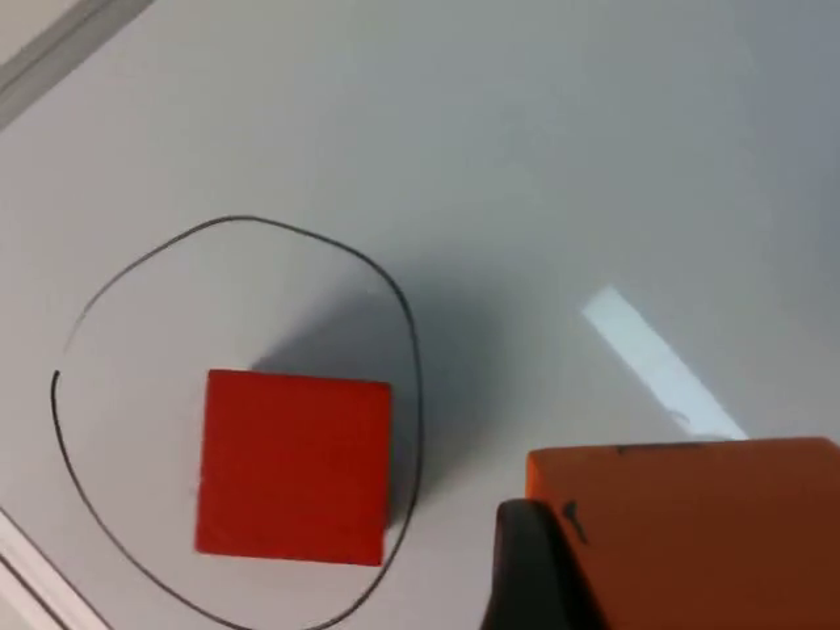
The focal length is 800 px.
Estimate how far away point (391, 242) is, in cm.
27.6
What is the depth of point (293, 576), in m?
0.263
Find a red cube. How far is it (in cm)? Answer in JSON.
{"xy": [295, 445], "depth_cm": 21.1}
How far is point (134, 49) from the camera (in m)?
0.282
